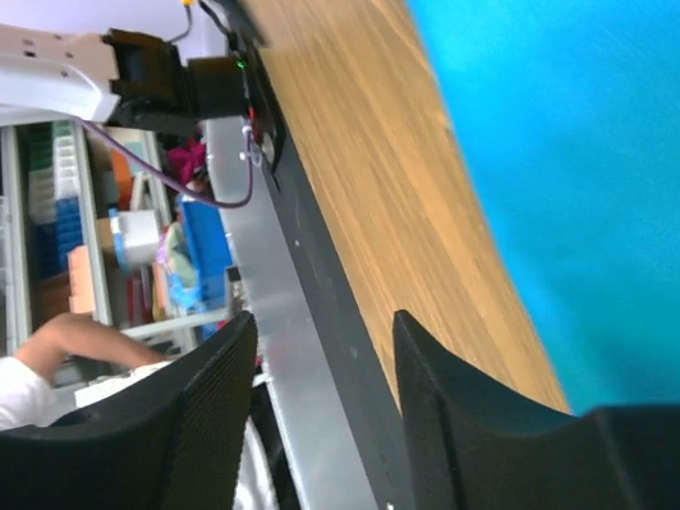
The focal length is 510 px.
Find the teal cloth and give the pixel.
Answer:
[607,138]

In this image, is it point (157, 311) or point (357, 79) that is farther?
point (157, 311)

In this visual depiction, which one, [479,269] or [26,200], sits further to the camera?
[26,200]

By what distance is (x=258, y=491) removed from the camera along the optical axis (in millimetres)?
993

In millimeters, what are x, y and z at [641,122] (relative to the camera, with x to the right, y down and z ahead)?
(79, -35, 130)

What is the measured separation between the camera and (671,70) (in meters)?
0.120

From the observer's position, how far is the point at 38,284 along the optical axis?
213.5cm

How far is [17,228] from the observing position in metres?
2.116

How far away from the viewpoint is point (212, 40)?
594 mm

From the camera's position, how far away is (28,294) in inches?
78.91

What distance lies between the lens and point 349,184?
0.342m

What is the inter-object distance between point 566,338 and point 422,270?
0.106 meters

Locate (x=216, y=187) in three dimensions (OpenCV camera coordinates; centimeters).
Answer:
(-24.2, -13.3, 99.4)

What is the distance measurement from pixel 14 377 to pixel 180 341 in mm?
1290

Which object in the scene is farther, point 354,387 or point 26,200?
point 26,200

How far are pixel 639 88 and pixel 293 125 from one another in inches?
13.25

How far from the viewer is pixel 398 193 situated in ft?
0.908

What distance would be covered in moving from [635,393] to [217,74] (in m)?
0.461
